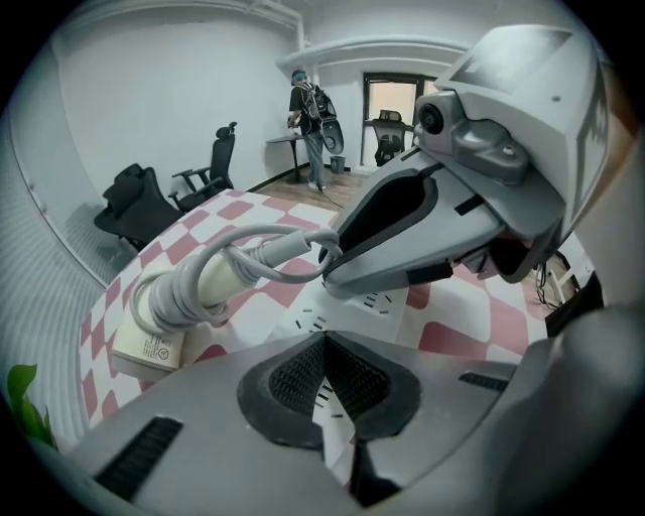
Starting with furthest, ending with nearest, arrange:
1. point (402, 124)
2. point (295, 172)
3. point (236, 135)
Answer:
point (295, 172) → point (236, 135) → point (402, 124)

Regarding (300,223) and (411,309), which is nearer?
(411,309)

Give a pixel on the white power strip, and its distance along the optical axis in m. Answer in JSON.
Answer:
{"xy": [337, 313], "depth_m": 0.122}

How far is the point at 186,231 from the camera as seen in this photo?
0.276 meters

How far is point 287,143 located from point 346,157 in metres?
1.170

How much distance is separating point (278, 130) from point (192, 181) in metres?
1.713

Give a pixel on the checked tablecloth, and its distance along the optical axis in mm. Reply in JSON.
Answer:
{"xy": [247, 213], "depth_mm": 299}

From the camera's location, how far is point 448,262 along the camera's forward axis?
0.081m

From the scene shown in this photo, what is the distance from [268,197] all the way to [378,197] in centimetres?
30.4

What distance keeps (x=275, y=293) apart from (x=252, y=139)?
273.6 centimetres

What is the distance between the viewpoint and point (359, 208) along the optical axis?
0.122 m

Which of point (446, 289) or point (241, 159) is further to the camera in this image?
point (241, 159)

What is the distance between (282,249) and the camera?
8.1 centimetres

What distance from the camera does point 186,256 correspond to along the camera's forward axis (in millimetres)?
221

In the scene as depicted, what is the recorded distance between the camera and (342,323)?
0.383 feet

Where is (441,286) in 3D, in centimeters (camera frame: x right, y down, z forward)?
(15.2, 4.1, 16.4)

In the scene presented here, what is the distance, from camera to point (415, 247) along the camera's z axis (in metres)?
0.086

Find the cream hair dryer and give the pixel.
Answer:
[150,343]

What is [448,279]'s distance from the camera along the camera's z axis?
6.68 inches

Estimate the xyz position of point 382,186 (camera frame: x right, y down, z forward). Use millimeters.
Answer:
(49, -57, 115)
